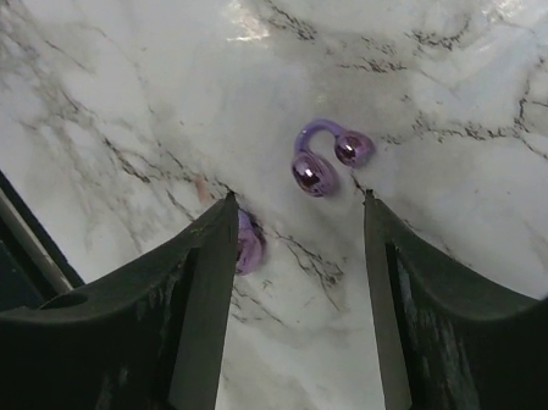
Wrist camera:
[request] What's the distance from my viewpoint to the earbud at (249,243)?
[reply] 193 mm
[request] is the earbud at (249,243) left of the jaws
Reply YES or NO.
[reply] YES
